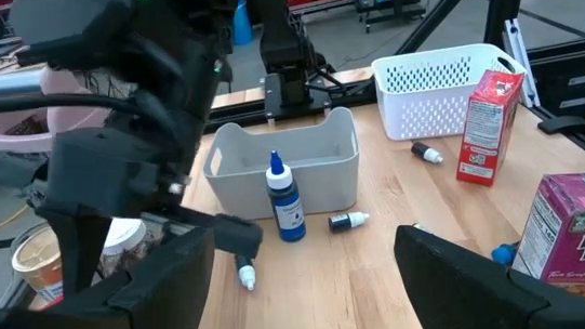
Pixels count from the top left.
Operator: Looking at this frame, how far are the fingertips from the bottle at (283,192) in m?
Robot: 0.265 meters
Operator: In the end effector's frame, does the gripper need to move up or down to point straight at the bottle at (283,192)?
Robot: down
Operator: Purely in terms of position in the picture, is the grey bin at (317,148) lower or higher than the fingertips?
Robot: higher
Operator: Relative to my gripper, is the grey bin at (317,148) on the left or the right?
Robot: right
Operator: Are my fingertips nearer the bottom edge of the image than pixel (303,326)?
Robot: no
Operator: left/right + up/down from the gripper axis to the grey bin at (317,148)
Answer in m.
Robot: right 0.049 meters, down 0.072 meters
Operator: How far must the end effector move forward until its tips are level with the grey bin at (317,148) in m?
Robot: 0.400 meters
